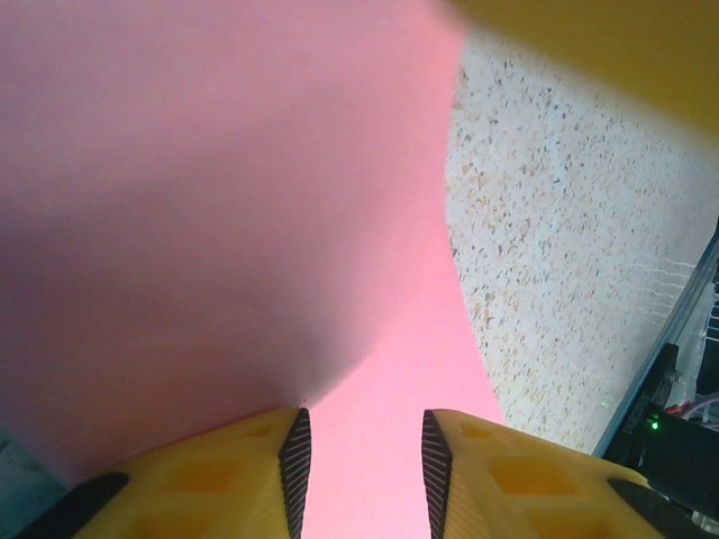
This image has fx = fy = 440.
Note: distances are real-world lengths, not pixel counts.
spatial distance the point at [446, 439] to the point at [586, 462]: 2 cm
spatial distance the point at [280, 445] to the point at [224, 485]: 1 cm
spatial distance the point at [647, 423] to the point at [343, 391]: 36 cm
the point at [280, 445] distance to camera: 7 cm
the point at [647, 423] z-depth: 35 cm
